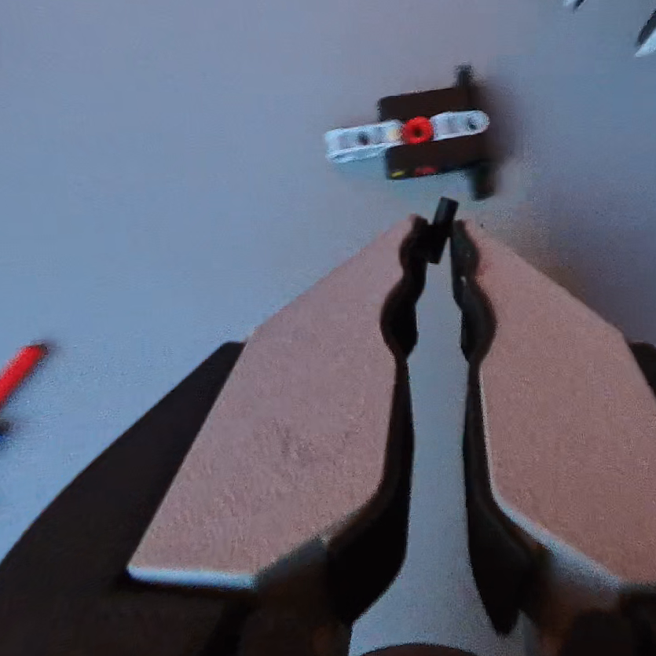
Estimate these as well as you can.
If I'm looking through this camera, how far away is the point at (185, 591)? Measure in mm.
70 millimeters
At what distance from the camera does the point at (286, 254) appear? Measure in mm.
188 millimeters
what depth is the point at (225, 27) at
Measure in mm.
201 millimeters
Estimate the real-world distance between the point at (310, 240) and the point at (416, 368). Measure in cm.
4.9 centimeters
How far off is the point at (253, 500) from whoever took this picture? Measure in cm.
7.6 centimeters
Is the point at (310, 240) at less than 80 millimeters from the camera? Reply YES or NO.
NO
